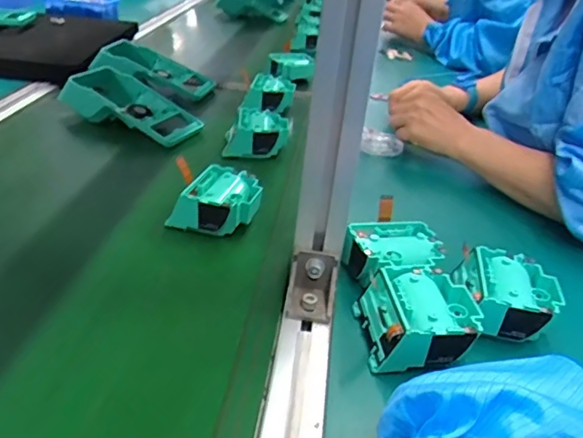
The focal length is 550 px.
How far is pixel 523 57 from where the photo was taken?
2.263 ft

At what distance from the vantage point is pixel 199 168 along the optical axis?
704 mm

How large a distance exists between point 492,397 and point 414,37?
1.183 metres

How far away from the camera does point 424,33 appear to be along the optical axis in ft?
4.282

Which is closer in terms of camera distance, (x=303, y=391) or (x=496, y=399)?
(x=496, y=399)

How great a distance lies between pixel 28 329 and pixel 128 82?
0.468 m

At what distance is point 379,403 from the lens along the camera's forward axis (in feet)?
1.206

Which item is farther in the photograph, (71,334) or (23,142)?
(23,142)

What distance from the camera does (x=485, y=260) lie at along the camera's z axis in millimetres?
453

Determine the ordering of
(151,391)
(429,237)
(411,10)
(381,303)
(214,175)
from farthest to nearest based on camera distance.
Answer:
(411,10) > (214,175) > (429,237) > (381,303) > (151,391)

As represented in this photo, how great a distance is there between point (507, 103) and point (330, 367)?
1.406 ft

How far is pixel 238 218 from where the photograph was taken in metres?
0.518

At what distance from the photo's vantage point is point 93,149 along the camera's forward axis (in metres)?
0.674

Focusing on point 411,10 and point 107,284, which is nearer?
point 107,284

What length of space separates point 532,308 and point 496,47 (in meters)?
0.859

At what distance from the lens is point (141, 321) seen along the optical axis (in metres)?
0.412

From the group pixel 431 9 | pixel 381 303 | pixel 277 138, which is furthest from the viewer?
pixel 431 9

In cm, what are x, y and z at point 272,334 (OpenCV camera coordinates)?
(-1.4, 8.9, 42.0)

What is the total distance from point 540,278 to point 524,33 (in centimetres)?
38.9

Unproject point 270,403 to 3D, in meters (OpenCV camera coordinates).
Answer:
(-0.013, 0.120, 0.355)

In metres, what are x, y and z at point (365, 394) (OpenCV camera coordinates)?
(0.050, 0.119, 0.371)

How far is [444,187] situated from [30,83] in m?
0.632

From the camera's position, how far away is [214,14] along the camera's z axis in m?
1.686
